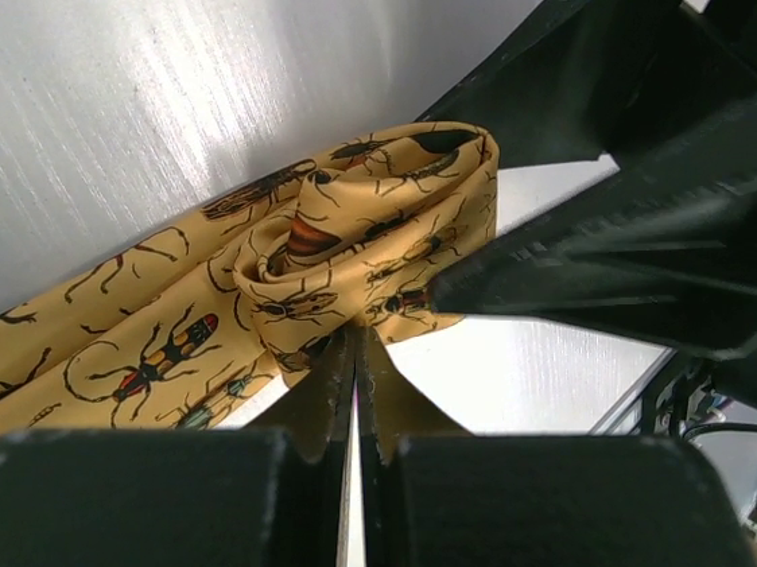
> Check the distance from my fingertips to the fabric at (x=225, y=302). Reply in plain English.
Something like 0.039 m.
